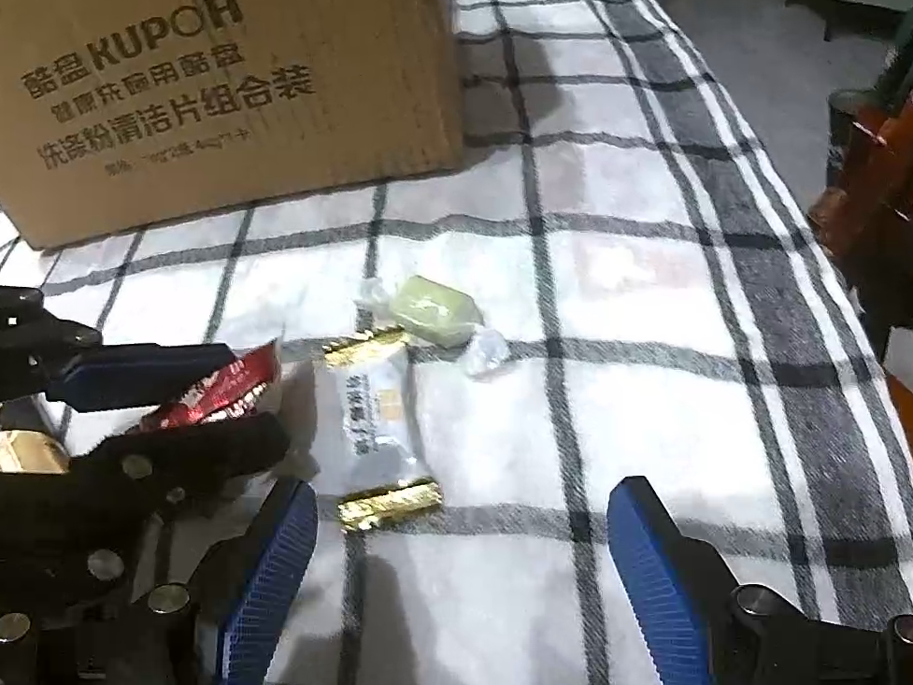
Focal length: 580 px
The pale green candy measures 17 millimeters across.
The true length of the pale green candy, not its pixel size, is 27 millimeters.
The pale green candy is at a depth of 173 millimeters.
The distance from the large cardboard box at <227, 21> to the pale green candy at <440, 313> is 122 millimeters.
